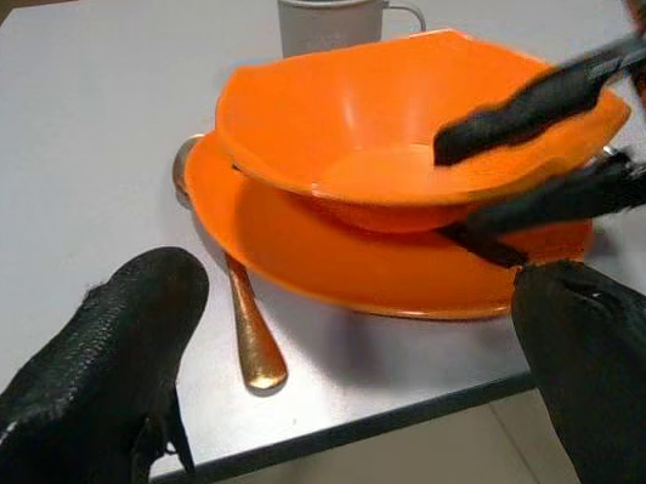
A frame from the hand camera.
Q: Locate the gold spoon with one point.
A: x=245, y=319
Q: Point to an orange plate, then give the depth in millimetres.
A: x=324, y=246, 248mm
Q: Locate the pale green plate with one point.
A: I can't tell, because I don't see any pale green plate.
